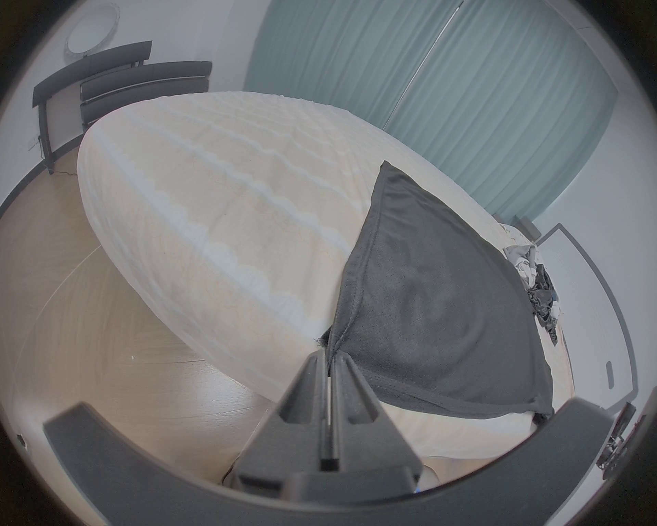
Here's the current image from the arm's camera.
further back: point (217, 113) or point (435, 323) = point (217, 113)
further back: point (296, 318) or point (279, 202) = point (279, 202)
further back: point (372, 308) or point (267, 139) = point (267, 139)
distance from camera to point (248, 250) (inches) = 4.7
